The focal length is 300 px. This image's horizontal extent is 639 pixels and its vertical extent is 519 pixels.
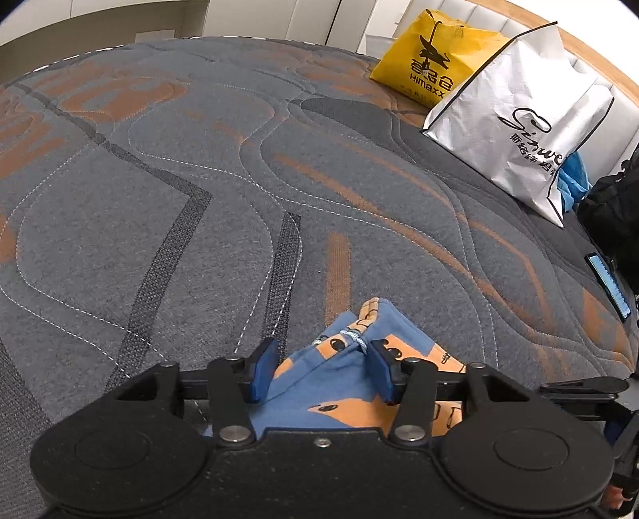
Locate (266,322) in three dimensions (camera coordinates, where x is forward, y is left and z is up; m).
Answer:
(0.177, 0.035, -0.026)

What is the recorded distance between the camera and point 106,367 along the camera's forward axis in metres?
0.126

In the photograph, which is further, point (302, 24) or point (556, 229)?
point (302, 24)

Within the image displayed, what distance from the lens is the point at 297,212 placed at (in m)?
0.249

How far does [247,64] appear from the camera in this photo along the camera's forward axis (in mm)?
525

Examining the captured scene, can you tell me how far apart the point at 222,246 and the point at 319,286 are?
0.239 ft

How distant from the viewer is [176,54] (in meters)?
0.505

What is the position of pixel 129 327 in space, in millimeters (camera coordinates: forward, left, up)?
(145, 112, -28)

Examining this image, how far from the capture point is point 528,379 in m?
0.206

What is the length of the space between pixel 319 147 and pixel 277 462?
0.343 m

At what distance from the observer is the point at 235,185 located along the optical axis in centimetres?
24.7

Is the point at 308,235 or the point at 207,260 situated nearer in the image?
the point at 207,260

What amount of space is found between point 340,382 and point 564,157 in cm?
52.1

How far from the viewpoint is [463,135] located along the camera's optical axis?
0.448 meters

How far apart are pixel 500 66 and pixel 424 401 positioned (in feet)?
1.770

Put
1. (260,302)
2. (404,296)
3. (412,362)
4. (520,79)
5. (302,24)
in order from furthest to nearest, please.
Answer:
(302,24) → (520,79) → (404,296) → (260,302) → (412,362)

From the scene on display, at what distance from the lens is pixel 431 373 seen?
0.100 metres

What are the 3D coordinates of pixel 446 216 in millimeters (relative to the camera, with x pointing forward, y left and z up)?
(323, -140, 72)

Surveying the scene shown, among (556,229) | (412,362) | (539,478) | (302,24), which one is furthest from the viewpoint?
(302,24)

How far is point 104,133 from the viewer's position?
250mm

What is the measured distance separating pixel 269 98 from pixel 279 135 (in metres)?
0.138

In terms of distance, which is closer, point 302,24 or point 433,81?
point 433,81

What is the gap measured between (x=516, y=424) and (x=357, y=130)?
1.432ft
